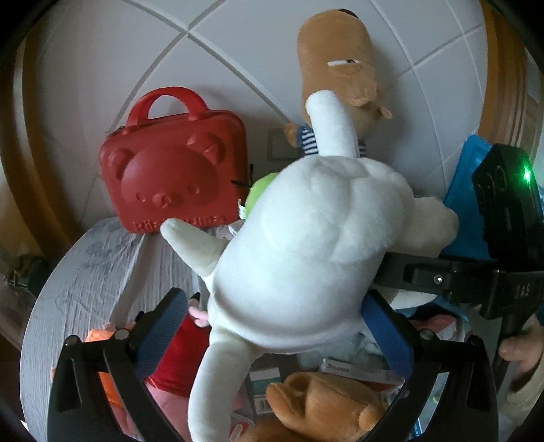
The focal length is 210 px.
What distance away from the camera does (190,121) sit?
0.970 ft

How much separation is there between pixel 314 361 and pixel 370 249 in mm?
186

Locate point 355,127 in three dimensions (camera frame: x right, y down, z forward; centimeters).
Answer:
(14.0, -17.1, 30.3)

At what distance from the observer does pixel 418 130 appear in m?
0.495

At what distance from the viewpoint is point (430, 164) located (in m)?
0.590

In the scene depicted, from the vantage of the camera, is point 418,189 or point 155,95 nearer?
point 155,95

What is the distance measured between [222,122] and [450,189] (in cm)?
46.8

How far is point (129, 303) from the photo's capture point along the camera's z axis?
283 millimetres

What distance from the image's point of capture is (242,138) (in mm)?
344

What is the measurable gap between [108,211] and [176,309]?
1.890ft

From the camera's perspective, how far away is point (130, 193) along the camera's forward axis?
0.316 m

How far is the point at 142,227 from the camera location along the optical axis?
0.381 meters

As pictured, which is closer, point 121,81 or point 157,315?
point 157,315

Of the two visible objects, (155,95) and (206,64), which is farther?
(206,64)

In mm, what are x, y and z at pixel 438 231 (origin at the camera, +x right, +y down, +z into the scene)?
(108, 1, 105)

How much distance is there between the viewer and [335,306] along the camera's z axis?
9.5 centimetres

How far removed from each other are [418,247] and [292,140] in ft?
1.134

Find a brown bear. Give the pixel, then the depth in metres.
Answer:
(326, 405), 0.125 metres
